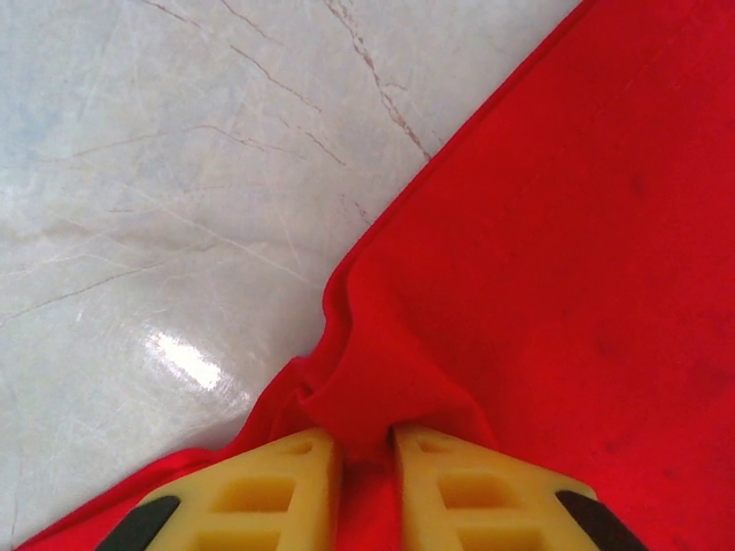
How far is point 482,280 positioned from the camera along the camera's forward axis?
84 millimetres

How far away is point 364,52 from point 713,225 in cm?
7.0

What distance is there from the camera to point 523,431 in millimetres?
90

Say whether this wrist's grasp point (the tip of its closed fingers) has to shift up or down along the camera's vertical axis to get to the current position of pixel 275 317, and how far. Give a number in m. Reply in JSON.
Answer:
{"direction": "up", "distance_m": 0.027}

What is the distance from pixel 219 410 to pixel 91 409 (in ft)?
0.088

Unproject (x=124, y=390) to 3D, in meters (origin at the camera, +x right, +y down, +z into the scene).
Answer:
(-0.048, 0.023, 0.091)

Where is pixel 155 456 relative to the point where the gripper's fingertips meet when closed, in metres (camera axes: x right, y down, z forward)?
(-0.044, 0.003, 0.002)

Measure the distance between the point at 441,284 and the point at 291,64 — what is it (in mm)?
47

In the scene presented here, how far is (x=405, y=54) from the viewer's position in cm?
7.7

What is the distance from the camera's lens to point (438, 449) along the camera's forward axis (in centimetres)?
7.8

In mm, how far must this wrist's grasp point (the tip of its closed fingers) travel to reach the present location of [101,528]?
59

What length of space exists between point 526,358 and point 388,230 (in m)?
0.037

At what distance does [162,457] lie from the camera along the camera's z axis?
0.094 m

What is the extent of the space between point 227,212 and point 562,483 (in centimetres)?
7.1

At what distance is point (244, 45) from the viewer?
7.7cm

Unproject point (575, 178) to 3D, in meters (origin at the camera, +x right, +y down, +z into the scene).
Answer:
(0.038, -0.018, 0.080)

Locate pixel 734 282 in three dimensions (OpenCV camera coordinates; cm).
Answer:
(7.0, 0.1, 8.4)

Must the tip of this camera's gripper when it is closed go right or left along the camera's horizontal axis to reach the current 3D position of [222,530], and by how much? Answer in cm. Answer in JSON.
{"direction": "left", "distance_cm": 1.9}

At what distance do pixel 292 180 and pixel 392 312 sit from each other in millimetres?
30

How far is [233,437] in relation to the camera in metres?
0.093

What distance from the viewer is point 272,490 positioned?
0.232ft

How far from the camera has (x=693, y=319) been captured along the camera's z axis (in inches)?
3.37
